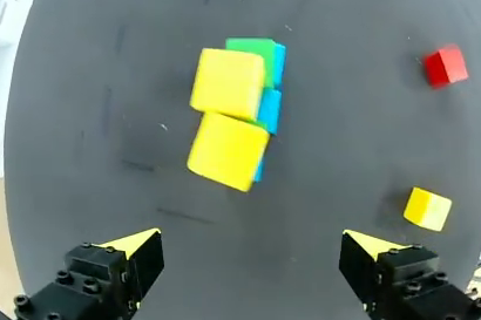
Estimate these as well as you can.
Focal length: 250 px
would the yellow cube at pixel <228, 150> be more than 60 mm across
no
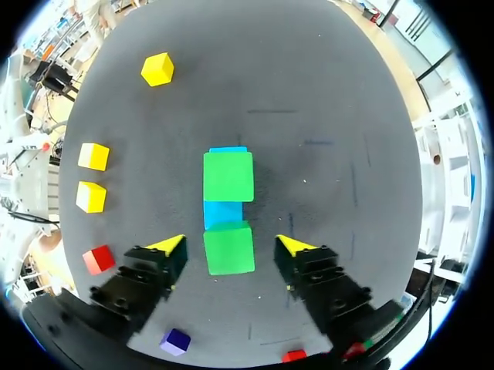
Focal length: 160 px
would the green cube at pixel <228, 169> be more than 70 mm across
no
